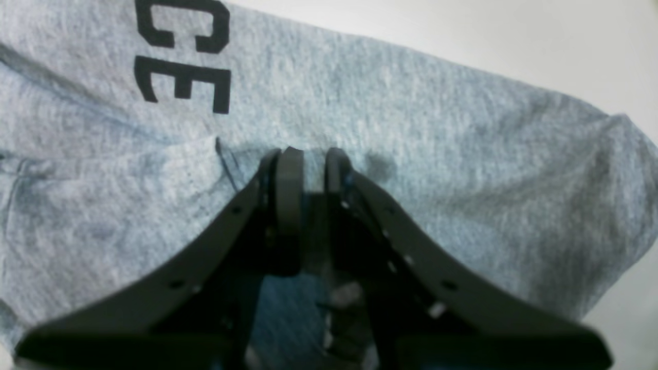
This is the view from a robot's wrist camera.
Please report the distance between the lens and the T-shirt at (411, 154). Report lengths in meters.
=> It's about 0.116 m away.
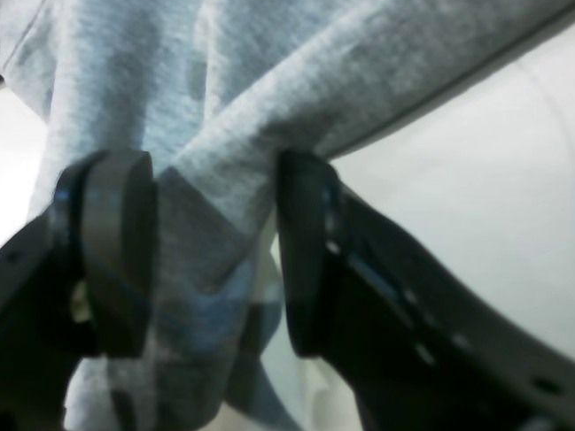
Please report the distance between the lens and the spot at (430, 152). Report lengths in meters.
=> It's about 0.106 m away.
